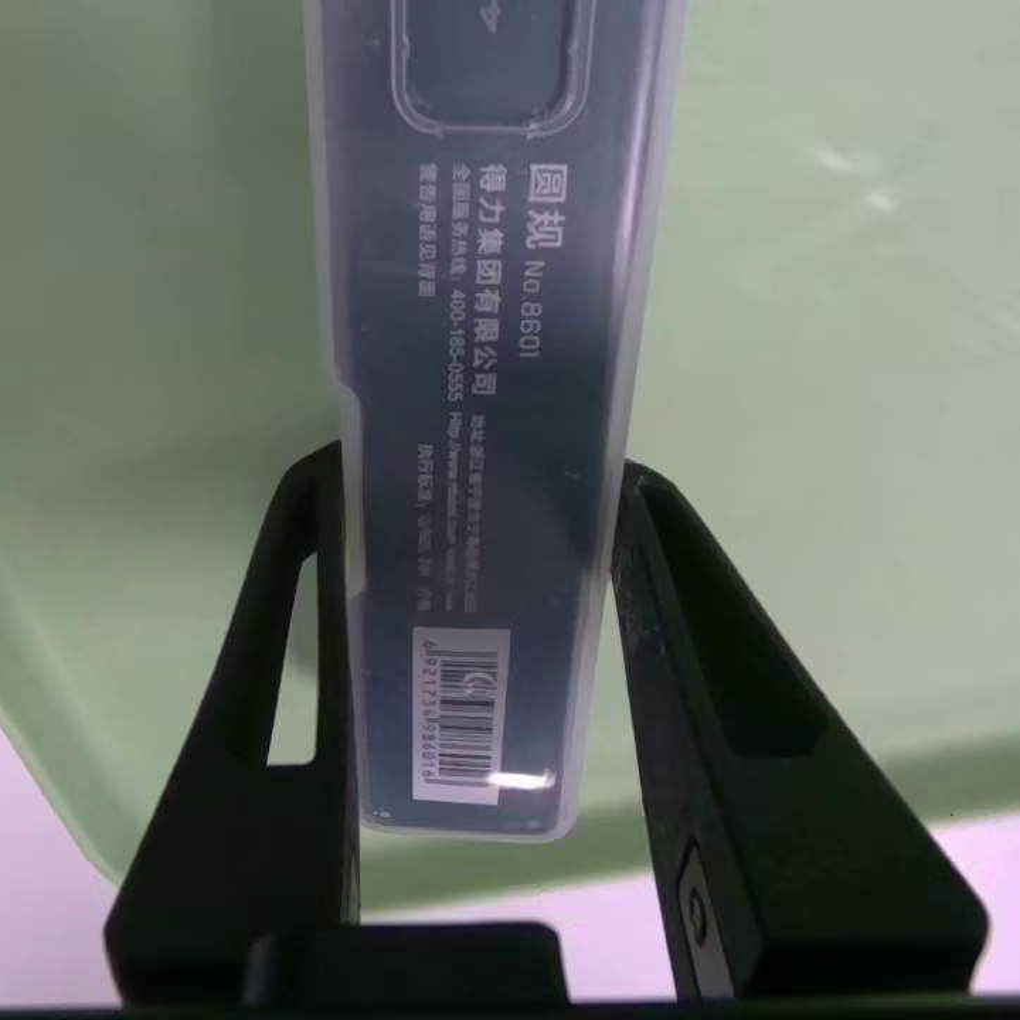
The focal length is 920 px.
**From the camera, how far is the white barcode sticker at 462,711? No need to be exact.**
It's 16 centimetres away.

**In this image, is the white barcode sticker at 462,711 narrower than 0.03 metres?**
Yes

